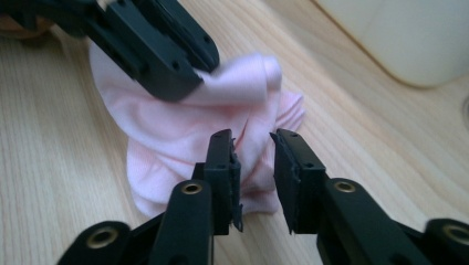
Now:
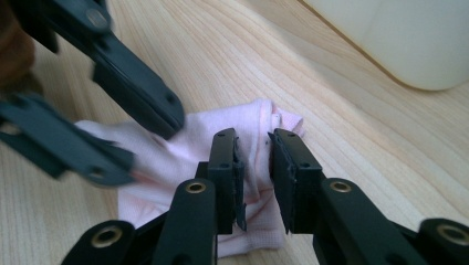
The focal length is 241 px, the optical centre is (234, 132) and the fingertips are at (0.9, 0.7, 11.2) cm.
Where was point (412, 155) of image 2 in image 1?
[400, 142]
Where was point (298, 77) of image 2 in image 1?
[299, 66]
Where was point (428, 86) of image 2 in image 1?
[419, 81]
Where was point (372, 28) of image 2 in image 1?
[371, 24]
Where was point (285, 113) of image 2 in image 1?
[286, 92]
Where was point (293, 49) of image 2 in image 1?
[296, 38]
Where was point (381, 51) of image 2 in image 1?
[378, 46]
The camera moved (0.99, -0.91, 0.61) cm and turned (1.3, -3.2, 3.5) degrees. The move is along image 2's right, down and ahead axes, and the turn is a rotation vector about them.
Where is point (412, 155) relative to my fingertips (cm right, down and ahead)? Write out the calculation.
Match in image 1: (400, 142)
Lens distortion: small
With the camera's turn undone = (400, 142) rotated by (-1.3, 3.2, -3.5) degrees = (421, 137)
Disparity in y = 137 - 155 = -18 px
Pixels from centre = 137 - 132 = 5 px
Depth = (focal length · move down - pixels from centre · move ahead) / disparity = (241 · (-0.91) - 5 · 0.61) / (-18) = (-219.31 - 3.05) / (-18) = -222.36 / (-18) = 12.4 cm
Right of the camera = (x - centre x) · depth / focal length = (412 - 234) · 12.4 / 241 = 9.2 cm
Down from the camera = (y - centre y) · depth / focal length = (155 - 132) · 12.4 / 241 = 1.2 cm
Offset = (right, down, depth) - fingertips = (9.2, 1.2, 12.4) - (0.9, 0.7, 11.2) = (8.3, 0.5, 1.2) cm
Between the fingers? no
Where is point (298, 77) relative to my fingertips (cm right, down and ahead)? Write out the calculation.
Match in image 1: (299, 66)
Lens distortion: small, but the parallax is too slight for a reliable depth
Depth by eye ≈ 16.1 cm
Right of the camera = (x - centre x) · depth / focal length = (298 - 234) · 16.1 / 241 = 4.3 cm
Down from the camera = (y - centre y) · depth / focal length = (77 - 132) · 16.1 / 241 = -3.7 cm
Offset = (right, down, depth) - fingertips = (4.3, -3.7, 16.1) - (0.9, 0.7, 11.2) = (3.4, -4.4, 4.9) cm
Between the fingers? no
